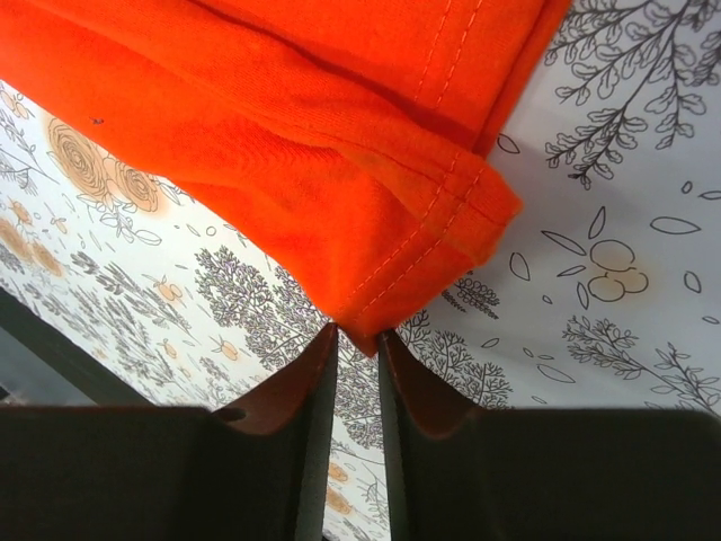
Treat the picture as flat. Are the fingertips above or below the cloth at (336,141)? below
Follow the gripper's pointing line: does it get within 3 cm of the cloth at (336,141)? no
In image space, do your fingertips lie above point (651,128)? no
